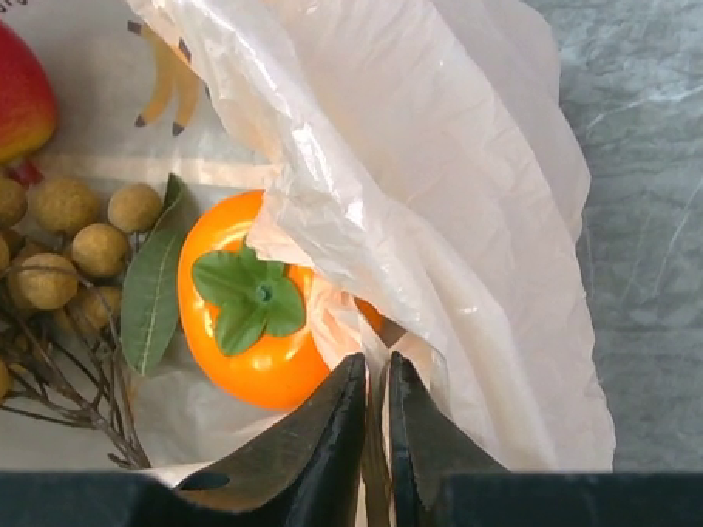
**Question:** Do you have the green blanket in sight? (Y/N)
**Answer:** N

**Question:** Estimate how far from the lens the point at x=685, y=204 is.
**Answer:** 22.7 centimetres

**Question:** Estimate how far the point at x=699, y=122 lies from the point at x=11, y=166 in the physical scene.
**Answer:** 30.7 centimetres

